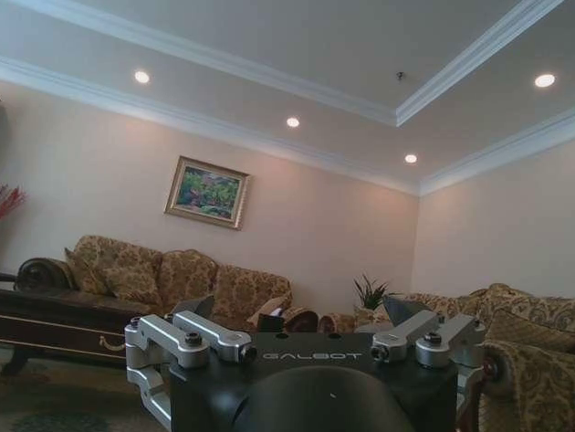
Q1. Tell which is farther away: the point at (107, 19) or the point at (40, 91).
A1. point at (40, 91)

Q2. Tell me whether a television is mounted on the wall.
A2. No, there is no television mounted on the wall.

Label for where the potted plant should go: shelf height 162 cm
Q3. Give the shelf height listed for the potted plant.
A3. 162 cm

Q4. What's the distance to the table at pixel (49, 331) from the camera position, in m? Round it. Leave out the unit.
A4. 1.5

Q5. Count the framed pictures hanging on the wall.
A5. One framed picture

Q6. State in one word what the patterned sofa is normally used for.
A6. Sitting

